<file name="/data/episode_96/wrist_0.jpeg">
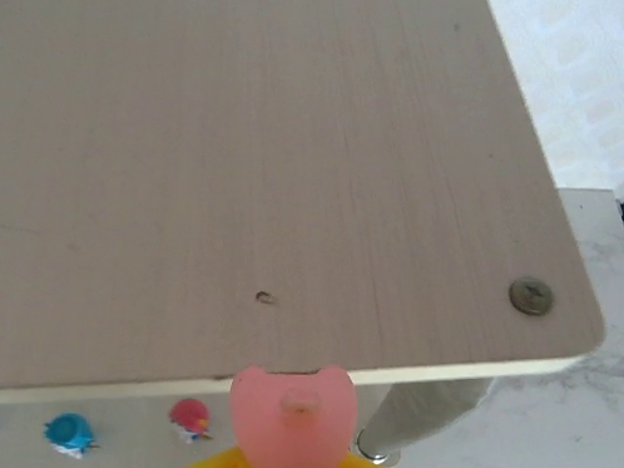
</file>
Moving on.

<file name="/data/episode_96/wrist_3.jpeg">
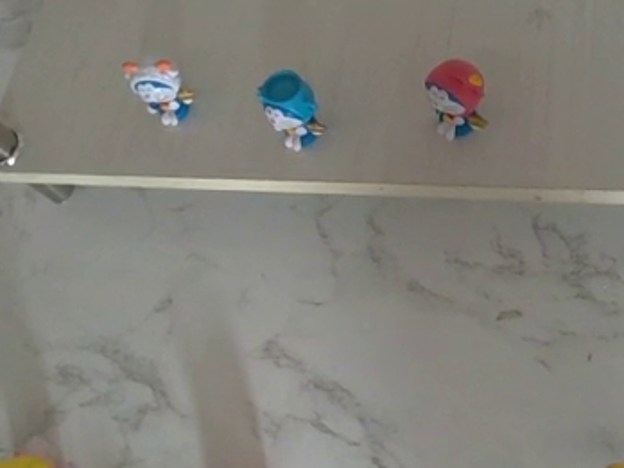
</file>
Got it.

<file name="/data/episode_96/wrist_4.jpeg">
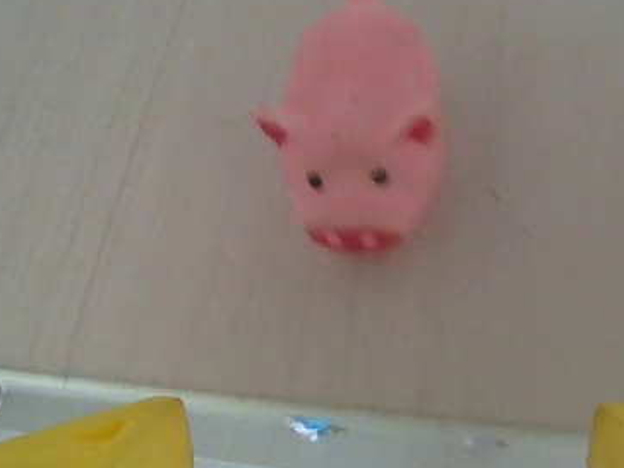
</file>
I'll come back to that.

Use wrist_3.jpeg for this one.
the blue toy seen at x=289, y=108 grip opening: 28 mm
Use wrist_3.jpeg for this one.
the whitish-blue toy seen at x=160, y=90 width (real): 29 mm
